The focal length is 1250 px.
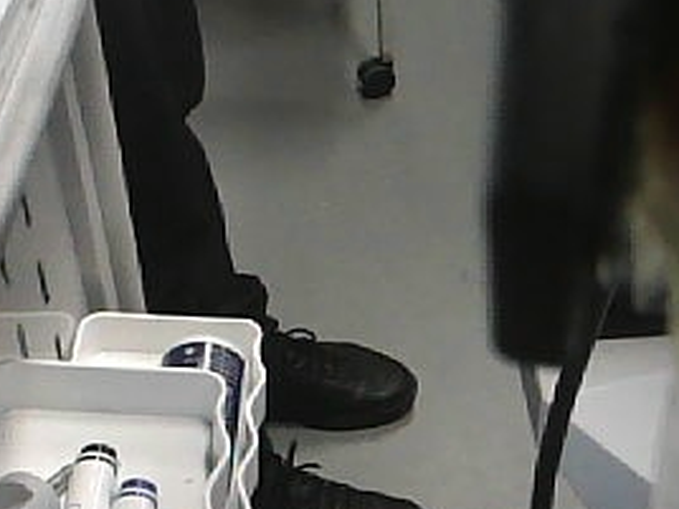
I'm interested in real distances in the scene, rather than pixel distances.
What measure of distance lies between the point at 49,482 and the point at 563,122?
393mm

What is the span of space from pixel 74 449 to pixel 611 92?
1.343 feet

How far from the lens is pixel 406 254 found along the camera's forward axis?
1616 mm

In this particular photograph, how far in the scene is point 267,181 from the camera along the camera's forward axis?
68.31 inches

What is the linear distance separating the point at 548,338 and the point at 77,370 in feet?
1.334

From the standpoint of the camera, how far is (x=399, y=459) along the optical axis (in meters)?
1.351

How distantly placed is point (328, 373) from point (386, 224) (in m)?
0.332

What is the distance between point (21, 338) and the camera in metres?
0.514

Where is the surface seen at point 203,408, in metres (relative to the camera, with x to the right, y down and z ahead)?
(-0.050, 0.058, 0.470)

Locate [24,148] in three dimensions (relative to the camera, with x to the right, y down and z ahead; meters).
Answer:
(-0.077, -0.026, 0.321)

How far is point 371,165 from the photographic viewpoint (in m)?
1.763

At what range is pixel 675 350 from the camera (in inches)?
2.97

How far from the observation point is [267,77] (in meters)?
1.933

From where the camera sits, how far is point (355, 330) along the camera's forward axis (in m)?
1.507

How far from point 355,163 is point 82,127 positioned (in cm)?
122.5

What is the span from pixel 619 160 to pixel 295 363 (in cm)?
133.8

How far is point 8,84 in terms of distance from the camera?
0.334m

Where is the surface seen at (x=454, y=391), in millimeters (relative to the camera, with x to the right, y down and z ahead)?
(133, 158, 1432)

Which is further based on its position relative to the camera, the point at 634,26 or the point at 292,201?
the point at 292,201
